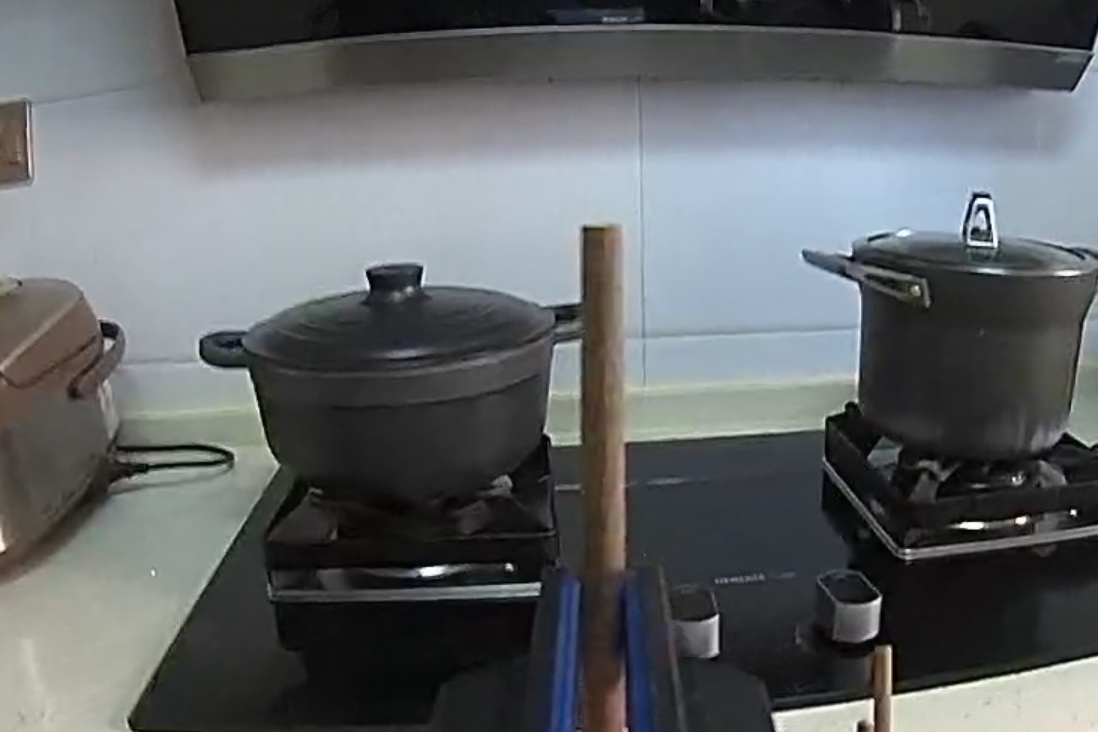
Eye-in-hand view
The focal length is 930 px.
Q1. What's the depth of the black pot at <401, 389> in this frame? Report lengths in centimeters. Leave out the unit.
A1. 59.5

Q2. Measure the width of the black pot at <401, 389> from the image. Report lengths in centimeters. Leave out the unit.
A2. 17.4

